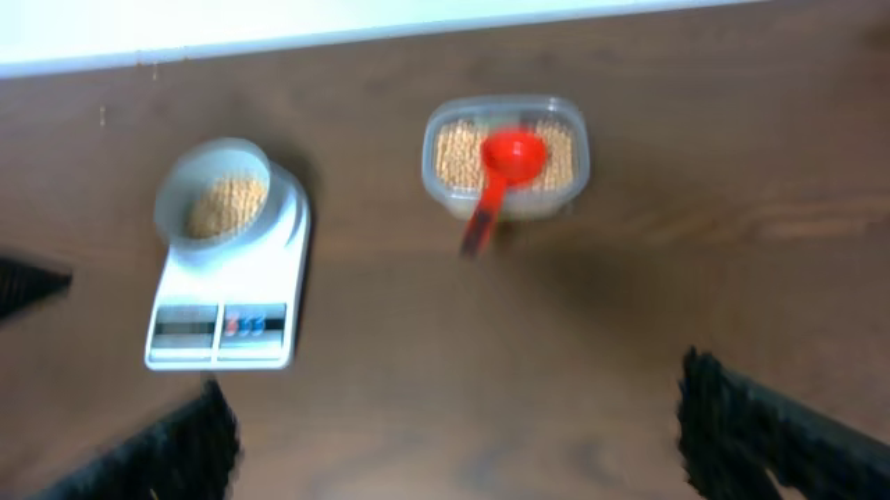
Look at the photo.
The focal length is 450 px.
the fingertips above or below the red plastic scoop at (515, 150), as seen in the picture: Below
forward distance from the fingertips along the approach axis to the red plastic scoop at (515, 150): 0.38 m
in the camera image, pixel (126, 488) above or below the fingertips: Below
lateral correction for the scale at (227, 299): Left
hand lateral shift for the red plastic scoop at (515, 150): Right by 0.07 m
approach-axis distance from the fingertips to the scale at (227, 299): 0.32 m
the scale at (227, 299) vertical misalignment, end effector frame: Down by 0.17 m
